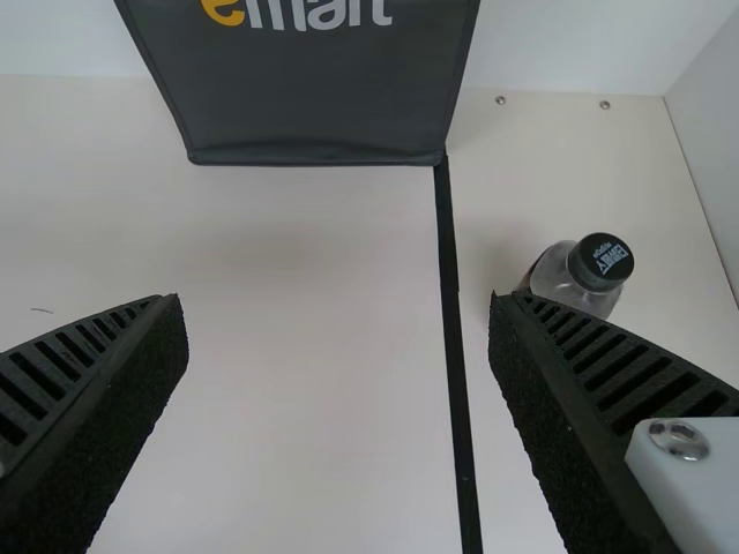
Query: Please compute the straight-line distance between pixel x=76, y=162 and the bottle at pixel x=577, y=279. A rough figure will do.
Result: 54 cm.
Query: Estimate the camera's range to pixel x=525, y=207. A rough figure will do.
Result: 52 cm.
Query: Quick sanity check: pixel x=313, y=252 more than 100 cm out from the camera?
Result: No.
